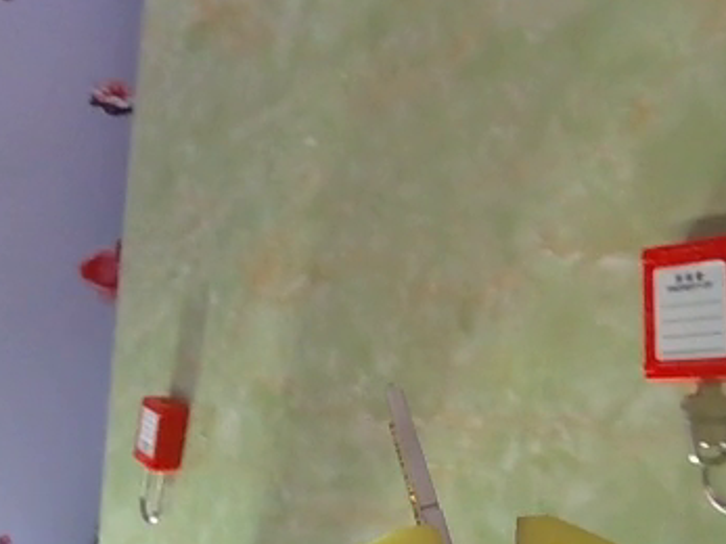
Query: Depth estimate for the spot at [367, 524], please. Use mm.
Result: about 411 mm
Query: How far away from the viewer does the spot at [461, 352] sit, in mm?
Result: about 367 mm
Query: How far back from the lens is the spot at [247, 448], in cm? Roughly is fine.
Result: about 52 cm
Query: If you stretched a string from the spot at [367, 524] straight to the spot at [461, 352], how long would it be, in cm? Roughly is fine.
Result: about 11 cm
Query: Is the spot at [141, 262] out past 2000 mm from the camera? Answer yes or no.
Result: no
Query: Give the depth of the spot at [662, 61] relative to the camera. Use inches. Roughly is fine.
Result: about 12 in
